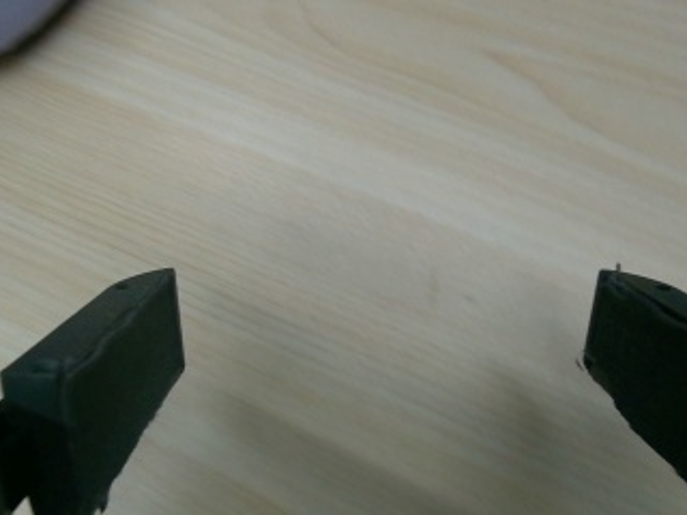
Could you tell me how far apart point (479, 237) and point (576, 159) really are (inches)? 1.7 inches.
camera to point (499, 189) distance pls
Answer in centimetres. 14.1 centimetres.
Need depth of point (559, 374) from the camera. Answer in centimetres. 11.8 centimetres.
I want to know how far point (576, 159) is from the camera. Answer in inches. 5.7 inches.
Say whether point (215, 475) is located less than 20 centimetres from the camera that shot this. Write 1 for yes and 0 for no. 1
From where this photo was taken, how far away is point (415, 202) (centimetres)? 13.9 centimetres.
